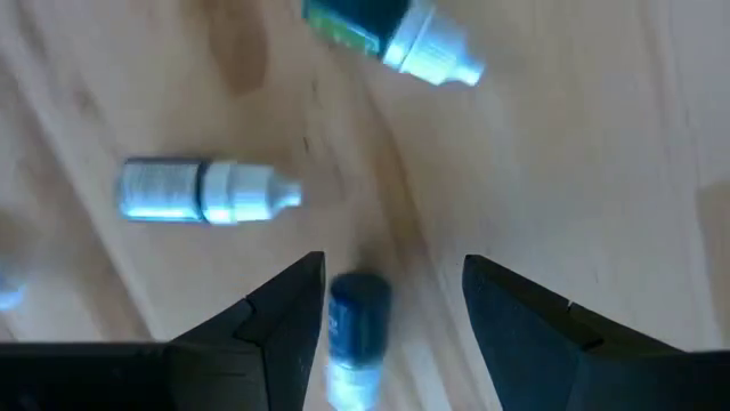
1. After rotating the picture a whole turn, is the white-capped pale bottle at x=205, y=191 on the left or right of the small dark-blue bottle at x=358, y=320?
left
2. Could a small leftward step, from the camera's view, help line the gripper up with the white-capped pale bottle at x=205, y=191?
yes
